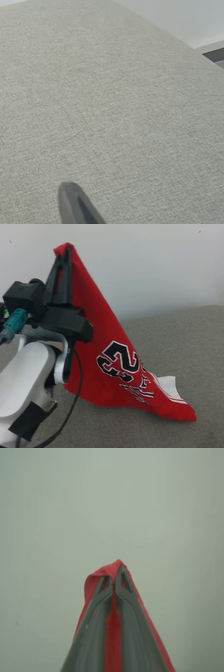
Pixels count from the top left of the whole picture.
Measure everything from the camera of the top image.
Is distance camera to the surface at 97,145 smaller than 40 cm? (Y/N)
Y
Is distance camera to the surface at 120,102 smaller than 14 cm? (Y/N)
N
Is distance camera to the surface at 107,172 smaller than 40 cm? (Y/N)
Y
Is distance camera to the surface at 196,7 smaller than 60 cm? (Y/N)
N
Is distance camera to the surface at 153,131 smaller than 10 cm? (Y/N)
N
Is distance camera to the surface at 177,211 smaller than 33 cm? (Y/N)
Y
